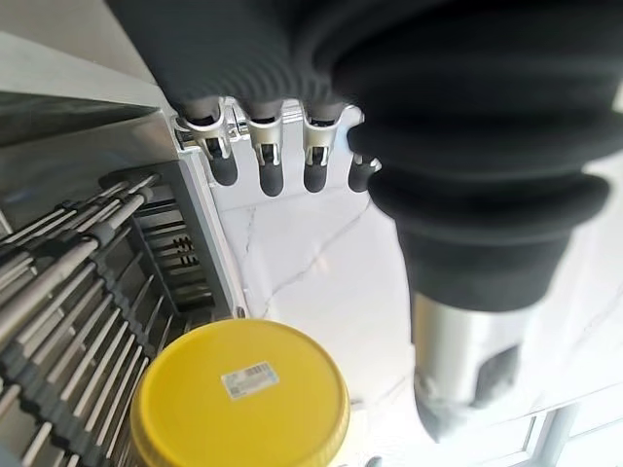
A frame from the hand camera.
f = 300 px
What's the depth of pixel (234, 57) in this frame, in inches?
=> 2.5
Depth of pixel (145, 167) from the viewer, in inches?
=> 12.7
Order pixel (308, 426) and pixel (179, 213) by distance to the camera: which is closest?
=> pixel (308, 426)
